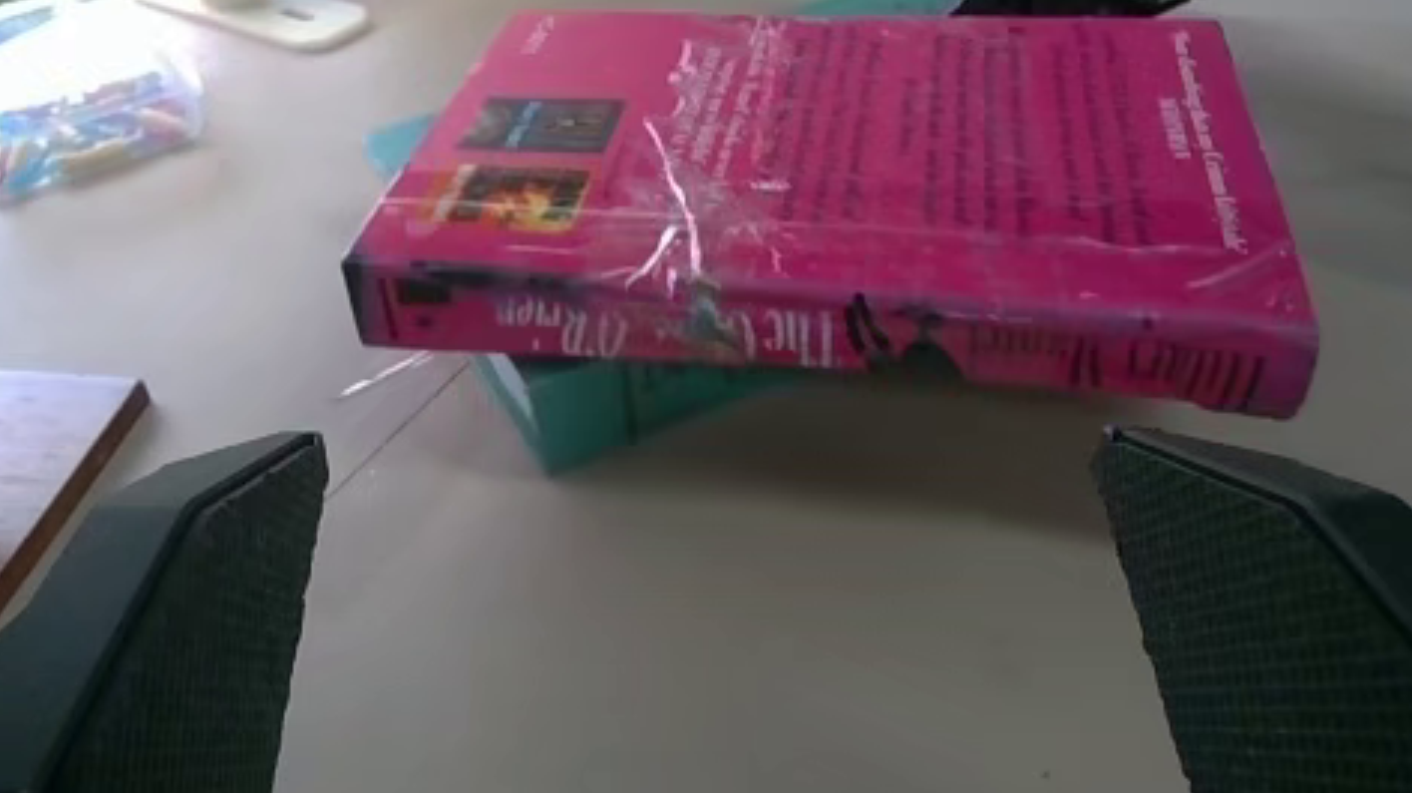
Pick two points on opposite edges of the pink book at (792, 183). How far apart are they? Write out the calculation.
True size ~ 21.7 cm
Edge pixels: (416, 154), (1284, 222)
Size in the image = sqrt((1284 - 416)**2 + (222 - 154)**2) = 871 px
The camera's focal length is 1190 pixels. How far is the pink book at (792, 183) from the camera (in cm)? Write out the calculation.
Distance from the camera = focal length * true size / size in the image = 1190 * 21.7 / 871 = 29.6 cm
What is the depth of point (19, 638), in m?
0.065
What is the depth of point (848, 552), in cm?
28.2
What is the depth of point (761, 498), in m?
0.297
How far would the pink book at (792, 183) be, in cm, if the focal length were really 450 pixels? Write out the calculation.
Distance from the camera = focal length * true size / size in the image = 450 * 21.7 / 871 = 11.2 cm
